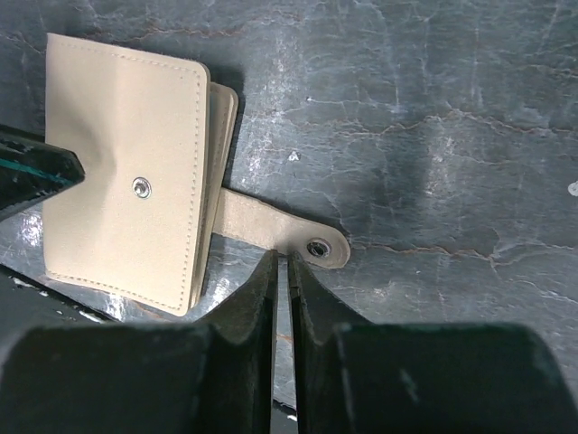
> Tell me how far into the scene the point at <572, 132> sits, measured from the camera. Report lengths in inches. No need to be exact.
About 4 in
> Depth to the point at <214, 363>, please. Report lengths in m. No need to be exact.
About 0.04 m
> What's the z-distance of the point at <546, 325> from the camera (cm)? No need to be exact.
About 13 cm
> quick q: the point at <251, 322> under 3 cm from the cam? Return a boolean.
False
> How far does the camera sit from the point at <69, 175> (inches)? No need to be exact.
About 5 in
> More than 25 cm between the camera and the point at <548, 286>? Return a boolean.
False
